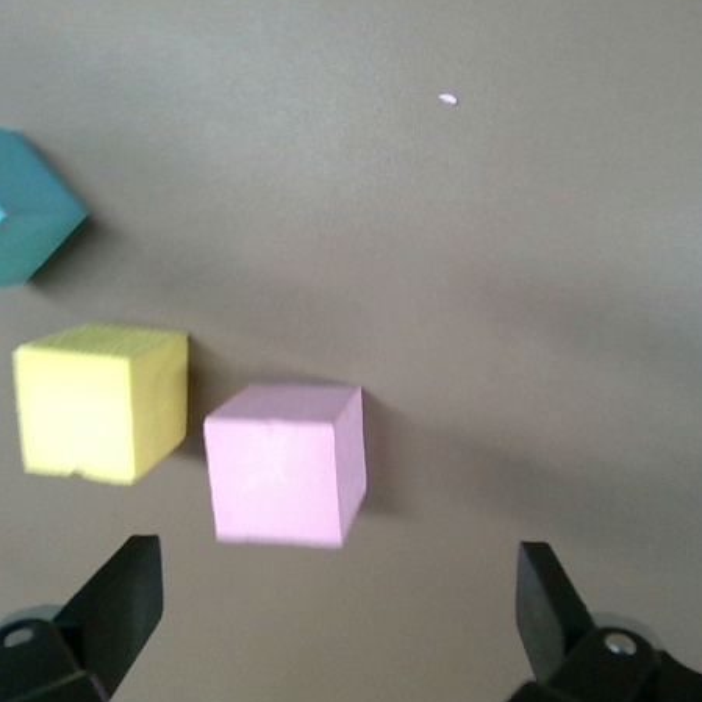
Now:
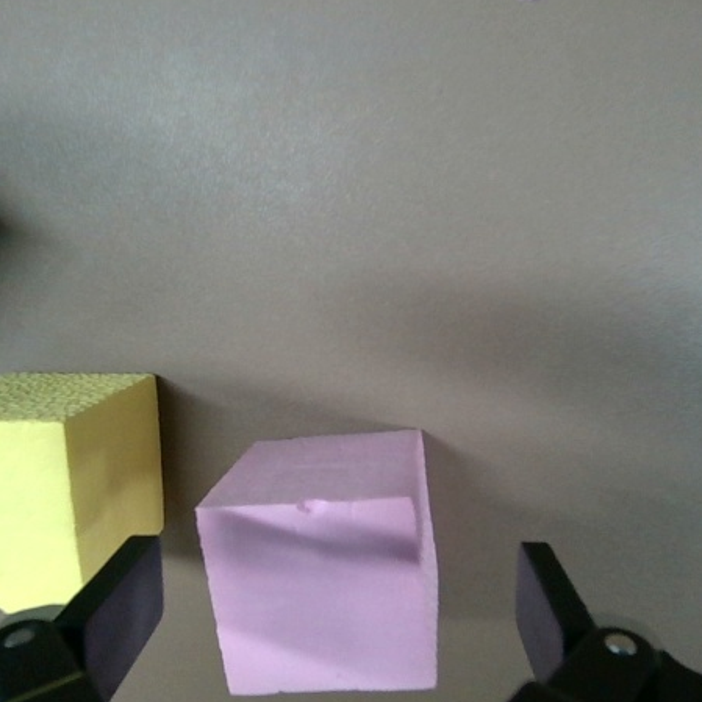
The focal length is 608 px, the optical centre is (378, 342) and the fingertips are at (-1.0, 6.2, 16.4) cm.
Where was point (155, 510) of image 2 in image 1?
[181, 423]
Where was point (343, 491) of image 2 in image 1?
[294, 418]
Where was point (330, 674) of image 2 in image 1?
[278, 530]
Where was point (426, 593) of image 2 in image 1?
[337, 485]
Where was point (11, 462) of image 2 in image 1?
[97, 381]
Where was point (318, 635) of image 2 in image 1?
[272, 505]
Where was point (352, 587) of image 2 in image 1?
[294, 477]
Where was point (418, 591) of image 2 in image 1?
[333, 483]
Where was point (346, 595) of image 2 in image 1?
[290, 482]
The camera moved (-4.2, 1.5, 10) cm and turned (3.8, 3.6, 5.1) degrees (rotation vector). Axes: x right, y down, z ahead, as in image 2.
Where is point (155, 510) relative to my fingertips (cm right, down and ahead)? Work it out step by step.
Same point in image 1: (181, 423)
Lens distortion: small
Corrected for the turn = (181, 423) rotated by (-3.8, -3.6, -5.1) degrees = (145, 486)
Shift in y = 486 - 510 = -24 px
Pixels from centre = 486 - 342 = 144 px
Depth = (focal length × move down - pixels from centre × move ahead) / shift = (608 × 1.5 - 144 × 10) / (-24) = (912 - 1440) / (-24) = -528 / (-24) = 22.0 cm
Right of the camera = (x - centre x) × depth / focal length = (155 - 378) × 22.0 / 608 = -8.1 cm
Down from the camera = (y - centre y) × depth / focal length = (510 - 342) × 22.0 / 608 = 6.1 cm
From the fingertips = (right, down, depth) - fingertips = (-8.1, 6.1, 22.0) - (-1.0, 6.2, 16.4) = (-7.1, -0.1, 5.6) cm
Is that point where the fingertips would close? no
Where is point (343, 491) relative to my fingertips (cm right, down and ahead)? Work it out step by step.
Same point in image 1: (294, 418)
Lens distortion: small
Corrected for the turn = (294, 418) rotated by (-3.8, -3.6, -5.1) degrees = (263, 469)
Shift in x = 263 - 343 = -80 px
Pixels from centre = 263 - 378 = -115 px
Depth = (focal length × move right - pixels from centre × move ahead) / shift = (608 × (-4.2) - (-115) × 10) / (-80) = (-2553.6 - (-1150)) / (-80) = -1403.6 / (-80) = 17.5 cm
Right of the camera = (x - centre x) × depth / focal length = (343 - 378) × 17.5 / 608 = -1.0 cm
Down from the camera = (y - centre y) × depth / focal length = (491 - 342) × 17.5 / 608 = 4.3 cm
From the fingertips = (right, down, depth) - fingertips = (-1.0, 4.3, 17.5) - (-1.0, 6.2, 16.4) = (0.0, -1.9, 1.1) cm
Is that point where the fingertips would close? no
